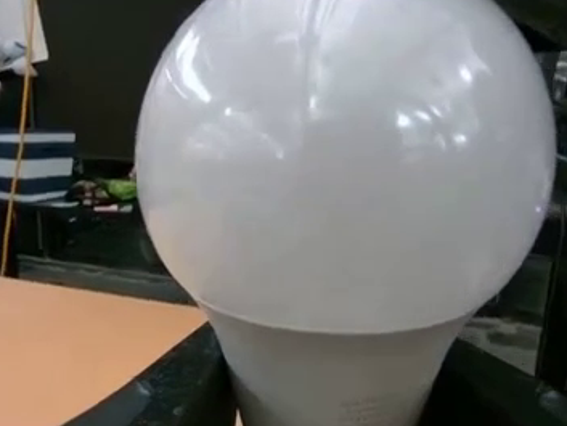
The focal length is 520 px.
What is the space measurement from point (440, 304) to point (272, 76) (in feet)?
0.11

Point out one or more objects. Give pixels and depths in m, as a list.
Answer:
- white frosted lightbulb [346,163]: 0.057 m

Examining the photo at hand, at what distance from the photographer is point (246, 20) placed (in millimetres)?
62

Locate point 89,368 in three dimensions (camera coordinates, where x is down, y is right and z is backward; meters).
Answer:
(0.161, -0.201, -0.518)

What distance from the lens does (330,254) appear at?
5.9 centimetres

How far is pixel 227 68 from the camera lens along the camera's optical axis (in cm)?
6.1

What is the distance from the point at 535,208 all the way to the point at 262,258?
0.112ft

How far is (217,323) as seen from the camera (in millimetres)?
70

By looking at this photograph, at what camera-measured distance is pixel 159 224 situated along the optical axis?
0.07 meters

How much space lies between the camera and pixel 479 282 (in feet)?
0.21

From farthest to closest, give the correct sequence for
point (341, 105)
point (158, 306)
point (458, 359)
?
point (158, 306)
point (458, 359)
point (341, 105)

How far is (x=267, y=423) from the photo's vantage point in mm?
76

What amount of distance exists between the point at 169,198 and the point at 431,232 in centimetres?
3.2

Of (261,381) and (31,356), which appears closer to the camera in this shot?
(261,381)

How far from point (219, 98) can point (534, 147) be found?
3.7cm

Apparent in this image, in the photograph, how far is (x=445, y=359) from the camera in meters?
0.08

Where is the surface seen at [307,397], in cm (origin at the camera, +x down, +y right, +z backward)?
(2.5, 0.3, -7.0)

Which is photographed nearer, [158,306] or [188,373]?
[188,373]
